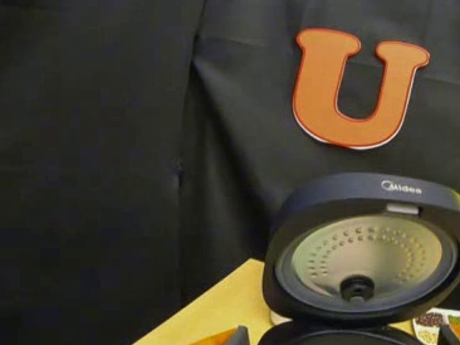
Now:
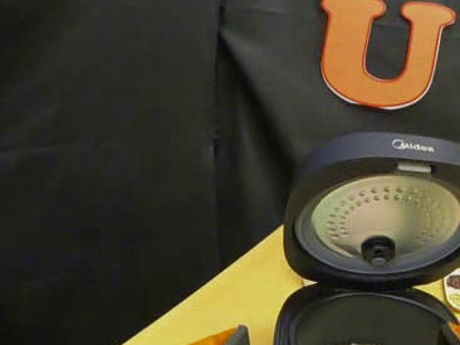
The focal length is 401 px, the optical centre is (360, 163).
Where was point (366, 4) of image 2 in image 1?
[341, 41]
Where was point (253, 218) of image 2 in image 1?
[216, 254]
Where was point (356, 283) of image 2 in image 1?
[333, 321]
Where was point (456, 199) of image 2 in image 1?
[439, 240]
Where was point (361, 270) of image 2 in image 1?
[338, 308]
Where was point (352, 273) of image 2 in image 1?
[329, 312]
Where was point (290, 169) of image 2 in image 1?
[259, 206]
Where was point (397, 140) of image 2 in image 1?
[386, 181]
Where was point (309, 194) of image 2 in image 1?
[294, 232]
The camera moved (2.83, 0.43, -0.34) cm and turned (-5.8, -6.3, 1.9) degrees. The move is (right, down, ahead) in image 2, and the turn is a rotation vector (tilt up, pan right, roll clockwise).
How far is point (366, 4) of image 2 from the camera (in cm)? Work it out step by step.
Same point in image 1: (341, 41)
Lens distortion: too large to triangulate
Depth ≈ 85.5 cm
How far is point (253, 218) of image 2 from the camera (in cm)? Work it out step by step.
Same point in image 1: (216, 254)
Lens distortion: too large to triangulate
Depth ≈ 103.2 cm
